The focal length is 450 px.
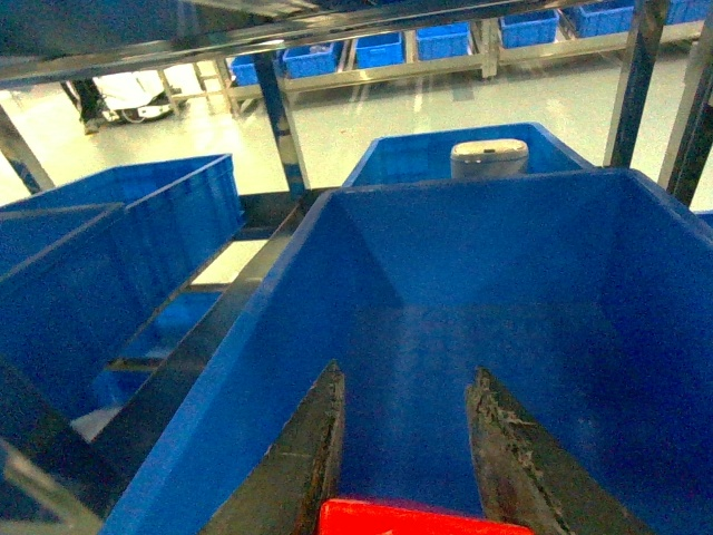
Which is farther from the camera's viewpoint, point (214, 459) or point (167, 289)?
point (167, 289)

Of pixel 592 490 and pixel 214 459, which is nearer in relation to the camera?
pixel 592 490

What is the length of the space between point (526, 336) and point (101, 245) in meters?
0.549

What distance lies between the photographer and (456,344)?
1.725 feet

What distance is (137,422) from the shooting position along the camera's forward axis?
0.439 m

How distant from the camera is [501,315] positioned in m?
0.558

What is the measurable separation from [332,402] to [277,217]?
97.3 centimetres

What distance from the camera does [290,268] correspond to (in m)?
0.386

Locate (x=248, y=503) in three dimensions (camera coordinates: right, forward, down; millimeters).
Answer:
(-16, 62, 32)

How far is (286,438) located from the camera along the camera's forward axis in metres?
0.074

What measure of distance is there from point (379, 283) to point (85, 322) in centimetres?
37.1

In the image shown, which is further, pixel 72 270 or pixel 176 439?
pixel 72 270

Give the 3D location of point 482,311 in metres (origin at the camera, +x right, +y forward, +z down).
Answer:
(0.151, 0.569, 0.046)

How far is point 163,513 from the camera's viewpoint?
205 mm

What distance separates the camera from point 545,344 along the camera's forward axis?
506 mm

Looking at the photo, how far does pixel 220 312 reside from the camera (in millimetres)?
613

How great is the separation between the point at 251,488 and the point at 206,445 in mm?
202
